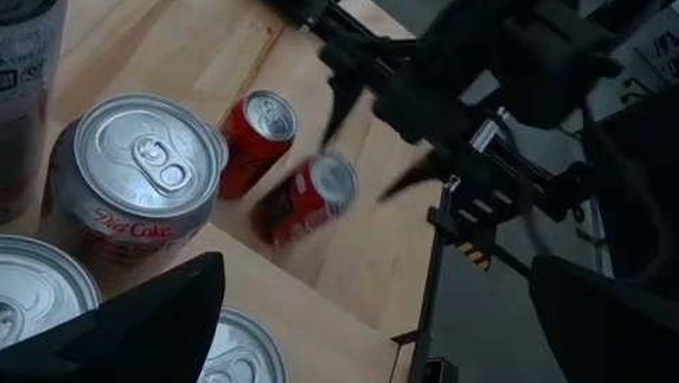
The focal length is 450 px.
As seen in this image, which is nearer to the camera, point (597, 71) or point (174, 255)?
point (174, 255)

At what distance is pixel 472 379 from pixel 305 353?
1.548m

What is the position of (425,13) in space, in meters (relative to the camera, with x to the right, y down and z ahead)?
(0.510, -1.061, 2.690)

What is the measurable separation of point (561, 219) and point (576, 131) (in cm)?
268.4

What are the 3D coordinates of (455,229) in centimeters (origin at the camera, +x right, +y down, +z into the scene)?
(17.5, 5.7, 67.8)

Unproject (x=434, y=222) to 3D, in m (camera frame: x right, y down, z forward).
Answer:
(0.140, 0.045, 0.663)

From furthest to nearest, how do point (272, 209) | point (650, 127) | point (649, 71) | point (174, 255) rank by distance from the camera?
1. point (649, 71)
2. point (650, 127)
3. point (272, 209)
4. point (174, 255)

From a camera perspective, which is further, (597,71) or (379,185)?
(379,185)

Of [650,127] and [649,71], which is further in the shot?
[649,71]

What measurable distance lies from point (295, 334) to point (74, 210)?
18.4cm

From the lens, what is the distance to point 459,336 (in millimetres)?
1705

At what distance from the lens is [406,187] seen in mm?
439

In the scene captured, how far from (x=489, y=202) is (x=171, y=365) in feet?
2.730

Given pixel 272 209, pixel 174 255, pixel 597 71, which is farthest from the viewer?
pixel 272 209

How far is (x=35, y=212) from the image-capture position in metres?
0.250

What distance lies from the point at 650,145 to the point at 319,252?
2.919 meters

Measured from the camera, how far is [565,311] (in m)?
0.092

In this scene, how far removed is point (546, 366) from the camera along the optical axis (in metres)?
1.901

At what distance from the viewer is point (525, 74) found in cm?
31.4

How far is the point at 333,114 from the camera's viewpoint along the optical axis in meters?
0.425

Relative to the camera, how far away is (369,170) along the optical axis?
0.636 m

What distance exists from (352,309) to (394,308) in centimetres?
6.4

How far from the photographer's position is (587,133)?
3185 mm
